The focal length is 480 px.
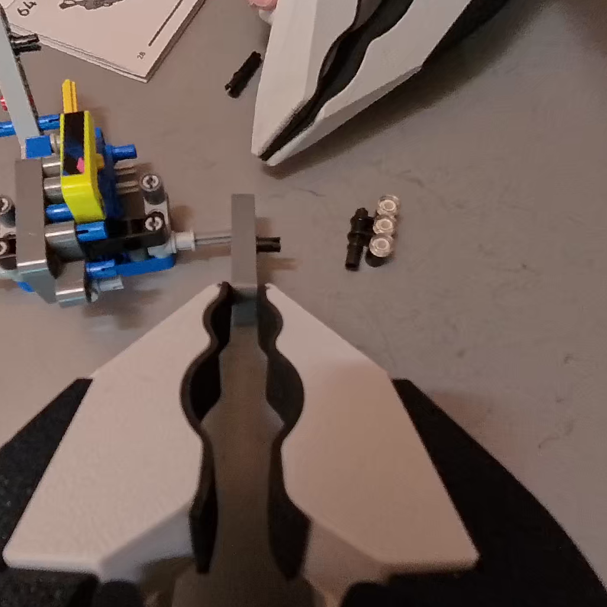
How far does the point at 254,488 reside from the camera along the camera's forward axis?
0.464 ft

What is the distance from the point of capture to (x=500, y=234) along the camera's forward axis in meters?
0.190

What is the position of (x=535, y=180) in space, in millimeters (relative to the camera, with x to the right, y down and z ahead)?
(87, -46, 202)

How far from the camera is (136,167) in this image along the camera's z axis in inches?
7.23

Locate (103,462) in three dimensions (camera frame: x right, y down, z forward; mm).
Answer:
(-33, 26, 72)

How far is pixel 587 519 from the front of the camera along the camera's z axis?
0.496 ft

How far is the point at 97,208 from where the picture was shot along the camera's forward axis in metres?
0.131

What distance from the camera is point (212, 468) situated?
75 millimetres

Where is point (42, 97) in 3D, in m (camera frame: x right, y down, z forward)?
(-0.110, -0.084, 0.192)

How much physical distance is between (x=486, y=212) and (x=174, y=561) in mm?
170

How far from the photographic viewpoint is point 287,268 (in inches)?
6.85

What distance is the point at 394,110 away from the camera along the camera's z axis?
0.686ft

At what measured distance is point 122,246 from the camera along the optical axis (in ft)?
0.476
